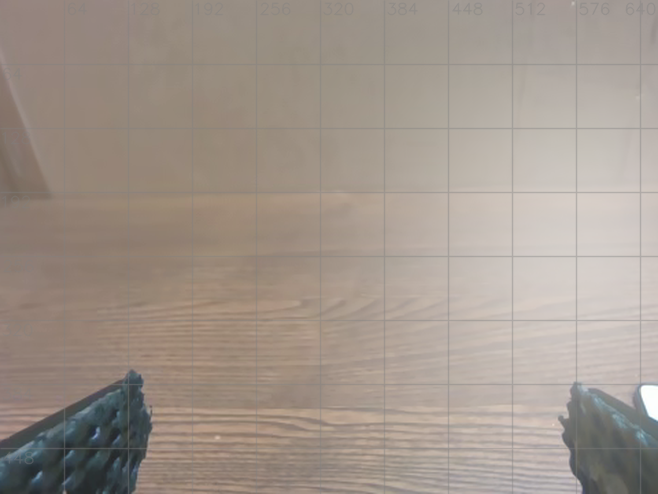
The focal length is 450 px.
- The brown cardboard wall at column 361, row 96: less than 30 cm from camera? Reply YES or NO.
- NO
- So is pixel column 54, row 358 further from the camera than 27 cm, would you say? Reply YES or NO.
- YES
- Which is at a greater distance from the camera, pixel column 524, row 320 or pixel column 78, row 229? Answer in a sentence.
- I'd go with pixel column 78, row 229.
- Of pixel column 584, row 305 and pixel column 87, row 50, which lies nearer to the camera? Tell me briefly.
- Pixel column 584, row 305, I think.
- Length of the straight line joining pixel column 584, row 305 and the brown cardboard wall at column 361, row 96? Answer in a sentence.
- I'd say 36.0 cm.
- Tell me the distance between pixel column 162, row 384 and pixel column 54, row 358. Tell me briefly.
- About 10.6 cm apart.
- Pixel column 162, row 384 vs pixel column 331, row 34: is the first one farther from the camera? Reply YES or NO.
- NO
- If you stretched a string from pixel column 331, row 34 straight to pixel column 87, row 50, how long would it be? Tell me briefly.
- Straight line: 30.9 cm.
